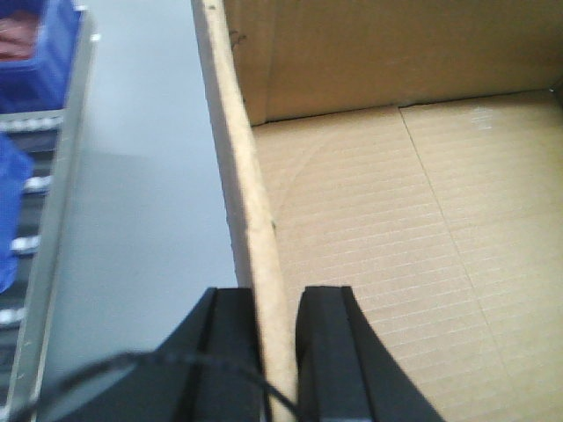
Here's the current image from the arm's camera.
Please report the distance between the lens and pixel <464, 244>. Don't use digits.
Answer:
thirty centimetres
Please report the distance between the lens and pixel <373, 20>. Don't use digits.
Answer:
twenty-six centimetres
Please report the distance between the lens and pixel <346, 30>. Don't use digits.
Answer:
twenty-seven centimetres
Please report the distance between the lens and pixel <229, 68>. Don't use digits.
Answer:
twelve centimetres
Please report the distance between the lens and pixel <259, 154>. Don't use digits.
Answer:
thirty-three centimetres
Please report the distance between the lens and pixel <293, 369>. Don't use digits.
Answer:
nine centimetres
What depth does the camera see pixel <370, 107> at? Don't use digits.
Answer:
thirty-five centimetres
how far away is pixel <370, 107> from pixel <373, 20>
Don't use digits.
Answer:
ten centimetres
